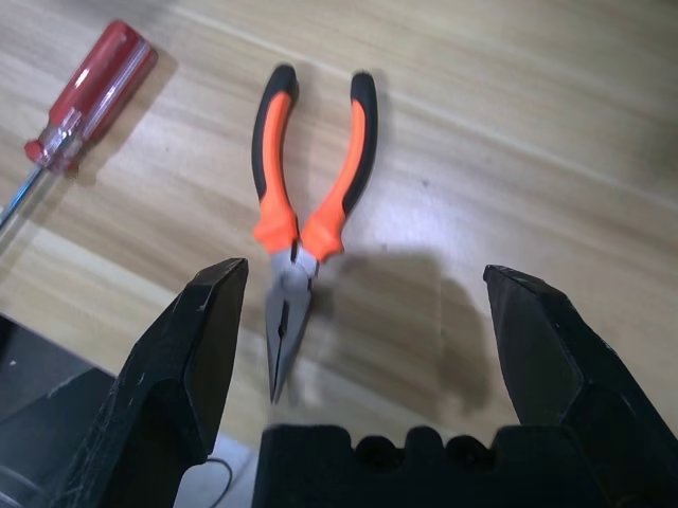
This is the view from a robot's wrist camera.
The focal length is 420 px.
what depth is the pliers seen at (274, 171) at
207 millimeters.
Estimate depth: the point at (642, 186).
196 millimeters.
From the camera's viewpoint, is the point at (134, 406) closer in than the point at (399, 86)?
Yes.
At what distance from the camera does the point at (275, 103) appear?
207 millimeters.
Tell me how far into the scene the point at (387, 282) sits, measured from the camera.
209 millimeters.
How far is the point at (410, 147) from where the picture was taken?
211 millimeters.
Where along the depth axis is the point at (599, 78), counting from the camera?
200 millimeters.
